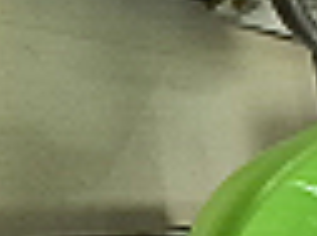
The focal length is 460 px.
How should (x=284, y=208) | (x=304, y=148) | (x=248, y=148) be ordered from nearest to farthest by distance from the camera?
(x=304, y=148)
(x=284, y=208)
(x=248, y=148)

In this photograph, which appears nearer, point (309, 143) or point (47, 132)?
point (309, 143)

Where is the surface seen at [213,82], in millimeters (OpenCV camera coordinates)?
(155, -102, 1361)

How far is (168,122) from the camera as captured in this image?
1210mm

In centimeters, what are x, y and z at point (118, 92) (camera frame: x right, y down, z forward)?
(-10.2, -6.3, 113.6)

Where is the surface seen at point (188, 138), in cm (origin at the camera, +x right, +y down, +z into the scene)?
(7.6, 5.3, 124.1)

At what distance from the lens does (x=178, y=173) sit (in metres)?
1.184

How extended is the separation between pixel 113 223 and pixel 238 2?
2.427ft

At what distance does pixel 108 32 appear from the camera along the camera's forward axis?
1.167 metres

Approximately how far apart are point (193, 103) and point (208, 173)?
0.645 ft

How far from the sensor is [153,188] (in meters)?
1.121

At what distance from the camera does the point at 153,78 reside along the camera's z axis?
1221 millimetres

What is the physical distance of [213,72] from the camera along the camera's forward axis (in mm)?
1374

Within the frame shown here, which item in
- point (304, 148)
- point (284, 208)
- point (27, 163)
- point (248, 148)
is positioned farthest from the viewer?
point (248, 148)

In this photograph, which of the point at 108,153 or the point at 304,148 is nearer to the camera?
the point at 304,148

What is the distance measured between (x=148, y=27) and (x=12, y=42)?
41.0 centimetres

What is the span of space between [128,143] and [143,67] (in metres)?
0.219

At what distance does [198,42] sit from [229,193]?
1252mm

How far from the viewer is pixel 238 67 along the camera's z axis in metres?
1.447

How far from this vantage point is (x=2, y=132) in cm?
92.1

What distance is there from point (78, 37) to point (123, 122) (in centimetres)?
23.8

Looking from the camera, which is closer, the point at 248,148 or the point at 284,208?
the point at 284,208

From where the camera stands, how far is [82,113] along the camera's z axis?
1.056 metres
